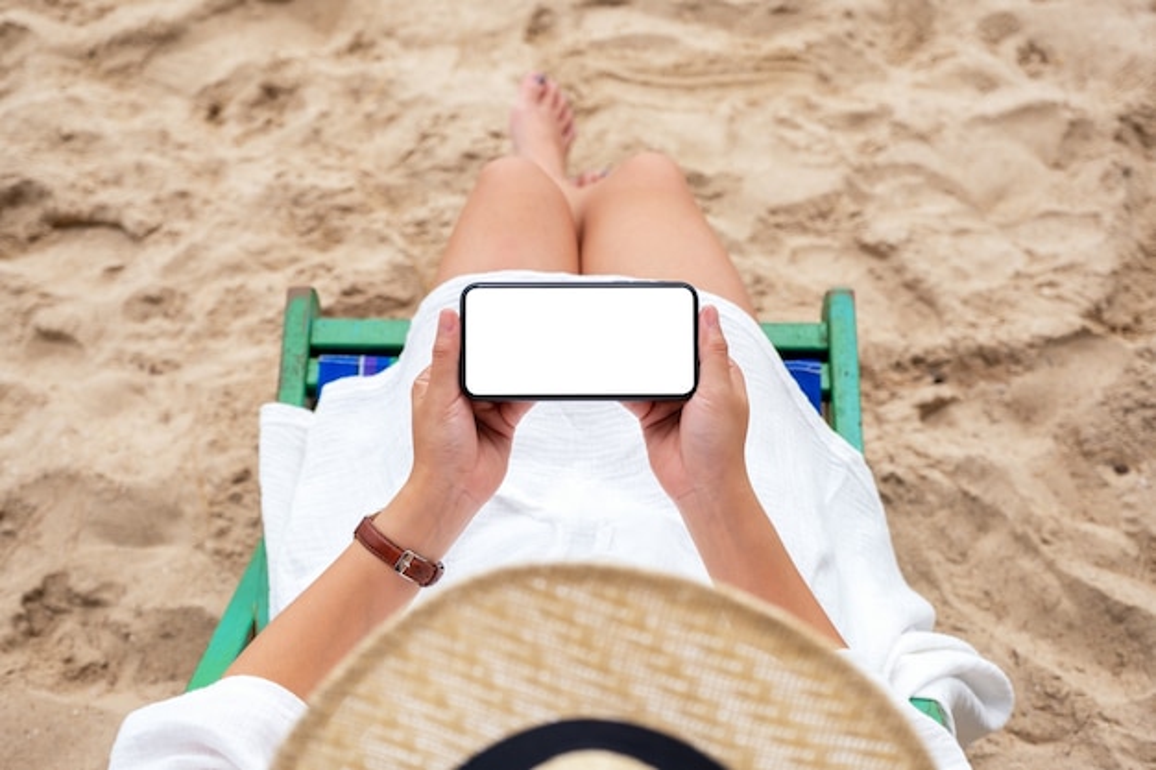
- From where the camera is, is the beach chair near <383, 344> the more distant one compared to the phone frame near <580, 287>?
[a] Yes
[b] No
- a
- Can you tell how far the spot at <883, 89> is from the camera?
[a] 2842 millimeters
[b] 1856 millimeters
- b
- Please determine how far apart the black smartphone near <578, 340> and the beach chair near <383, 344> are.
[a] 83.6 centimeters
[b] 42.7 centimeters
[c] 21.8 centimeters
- b
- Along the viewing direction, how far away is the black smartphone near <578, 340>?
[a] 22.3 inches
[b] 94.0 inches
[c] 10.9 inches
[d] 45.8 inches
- d
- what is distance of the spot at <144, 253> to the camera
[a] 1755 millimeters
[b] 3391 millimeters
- a
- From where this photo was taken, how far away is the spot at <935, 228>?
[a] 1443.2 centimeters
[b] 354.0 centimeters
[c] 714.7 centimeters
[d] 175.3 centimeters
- d
